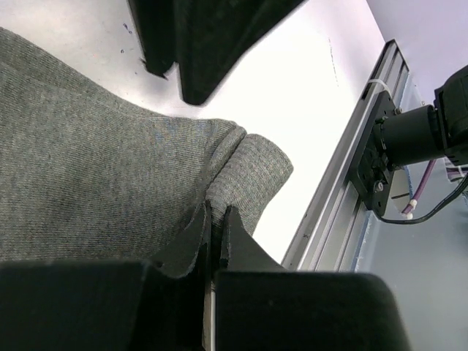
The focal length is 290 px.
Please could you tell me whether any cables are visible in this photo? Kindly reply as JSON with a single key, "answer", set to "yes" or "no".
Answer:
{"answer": "yes"}
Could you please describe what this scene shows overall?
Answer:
A close-up wrist view shows black gripper parts around a bunched-up piece of dark grey fabric on a white surface. A metal rail runs along the edge of the surface, and a black device with cables is mounted beside it on the right.
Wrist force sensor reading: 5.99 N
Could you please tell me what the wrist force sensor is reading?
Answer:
It reads 5.99 N.
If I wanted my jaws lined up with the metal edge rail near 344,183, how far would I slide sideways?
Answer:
11.9cm right, roughly.
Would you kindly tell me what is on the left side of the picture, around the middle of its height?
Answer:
It is a piece of dark grey fabric.
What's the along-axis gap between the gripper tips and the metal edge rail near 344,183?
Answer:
Still 10.2cm.
